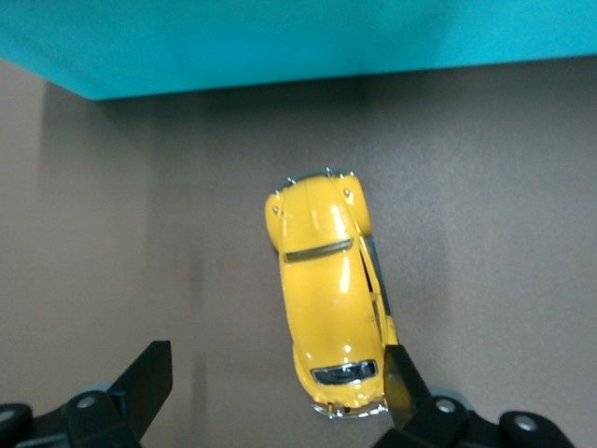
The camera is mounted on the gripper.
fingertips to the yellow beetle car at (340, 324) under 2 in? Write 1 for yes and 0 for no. 1
